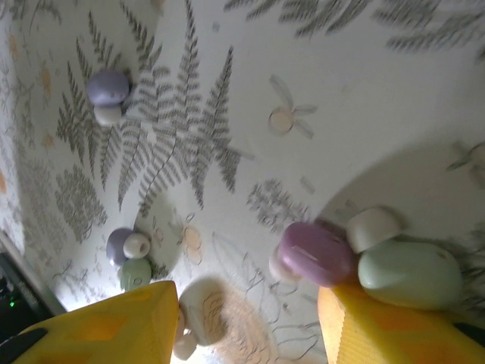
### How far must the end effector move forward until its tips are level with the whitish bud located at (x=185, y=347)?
2.3cm more.

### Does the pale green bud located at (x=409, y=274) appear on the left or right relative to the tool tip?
I'm going with right.

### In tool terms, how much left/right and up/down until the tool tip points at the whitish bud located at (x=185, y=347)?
Jog 2.9cm to the left and 5.7cm down.

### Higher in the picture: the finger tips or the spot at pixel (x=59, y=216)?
The spot at pixel (x=59, y=216) is higher in the picture.

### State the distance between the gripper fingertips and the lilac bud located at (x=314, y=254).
2.5cm from the fingertips.

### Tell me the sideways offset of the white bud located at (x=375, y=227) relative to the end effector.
Looks like 3.4cm to the right.

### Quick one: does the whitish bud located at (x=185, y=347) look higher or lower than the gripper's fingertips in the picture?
The whitish bud located at (x=185, y=347) is lower in the picture.

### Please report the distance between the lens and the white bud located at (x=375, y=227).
Maybe 7.9cm.

